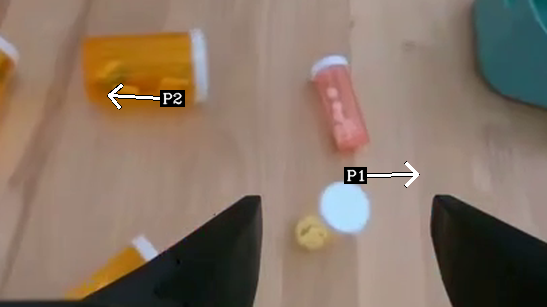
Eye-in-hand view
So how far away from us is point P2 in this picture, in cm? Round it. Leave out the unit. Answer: 26
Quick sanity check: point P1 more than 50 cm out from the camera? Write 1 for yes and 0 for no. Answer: 0
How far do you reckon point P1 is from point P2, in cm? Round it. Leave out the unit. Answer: 21
